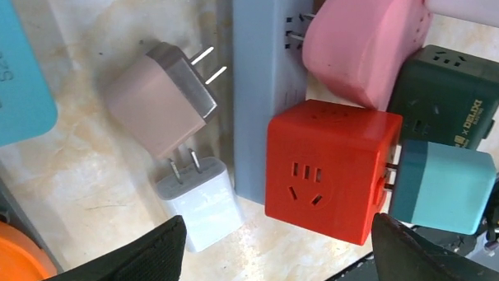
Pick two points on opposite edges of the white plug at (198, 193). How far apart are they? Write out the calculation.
Real span ≈ 4.9 cm
Endpoints: (184, 167), (222, 237)
Span in pixels = √((222 - 184)² + (237 - 167)²) = 80 px
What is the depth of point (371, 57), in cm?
17.3
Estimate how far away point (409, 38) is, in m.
0.202
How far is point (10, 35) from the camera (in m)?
0.126
